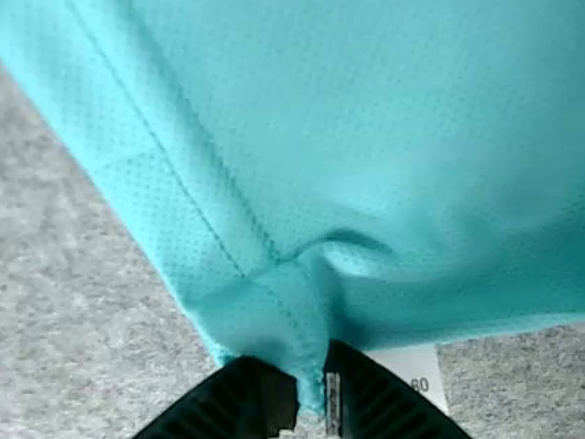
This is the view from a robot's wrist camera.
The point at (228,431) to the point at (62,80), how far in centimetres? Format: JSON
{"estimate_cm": 6.1}

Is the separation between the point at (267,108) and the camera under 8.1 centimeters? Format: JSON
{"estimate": false}

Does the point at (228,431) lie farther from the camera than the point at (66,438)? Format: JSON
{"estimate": false}

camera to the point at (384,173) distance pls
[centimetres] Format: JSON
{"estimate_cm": 11.1}

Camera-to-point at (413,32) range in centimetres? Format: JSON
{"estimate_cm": 9.8}

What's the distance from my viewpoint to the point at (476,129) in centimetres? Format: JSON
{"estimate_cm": 10.7}

